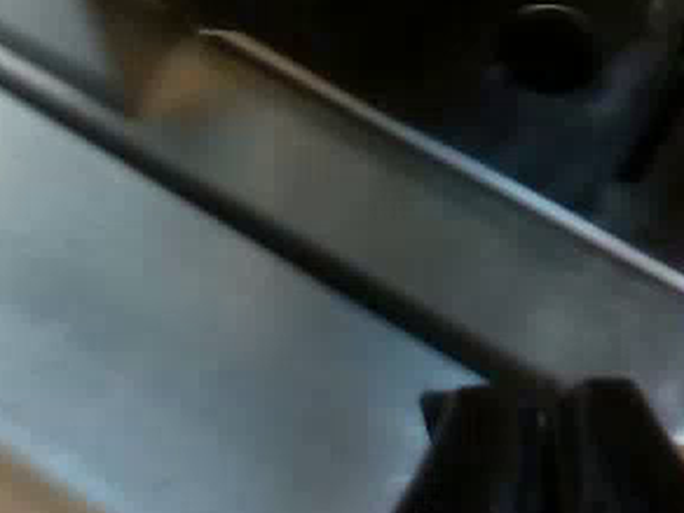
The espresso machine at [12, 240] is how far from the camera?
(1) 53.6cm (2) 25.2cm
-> 2
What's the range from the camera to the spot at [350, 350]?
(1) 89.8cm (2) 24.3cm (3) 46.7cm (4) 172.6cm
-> 2
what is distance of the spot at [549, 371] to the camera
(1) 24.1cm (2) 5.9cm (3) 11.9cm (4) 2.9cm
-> 1
